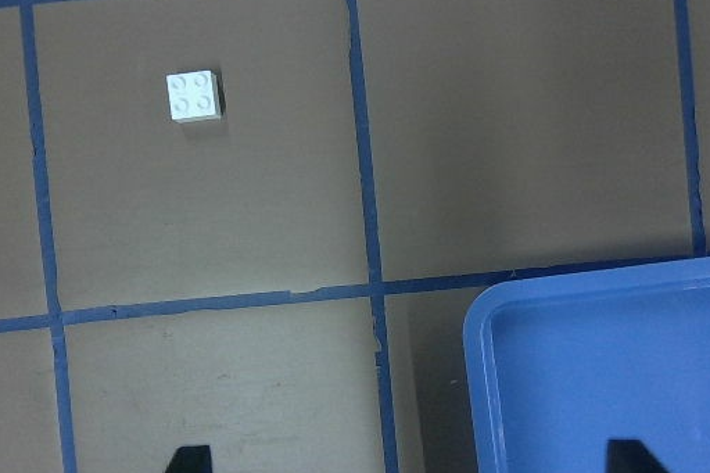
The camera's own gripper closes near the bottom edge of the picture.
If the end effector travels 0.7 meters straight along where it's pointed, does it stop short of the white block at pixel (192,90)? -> No
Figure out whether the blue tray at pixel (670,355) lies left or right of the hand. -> right
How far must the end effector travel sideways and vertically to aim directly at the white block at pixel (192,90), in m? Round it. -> 0.13 to the left; 0.12 up
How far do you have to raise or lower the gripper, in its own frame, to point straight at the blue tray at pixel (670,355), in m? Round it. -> 0.07 down
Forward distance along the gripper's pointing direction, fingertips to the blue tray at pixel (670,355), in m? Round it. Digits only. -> 0.31
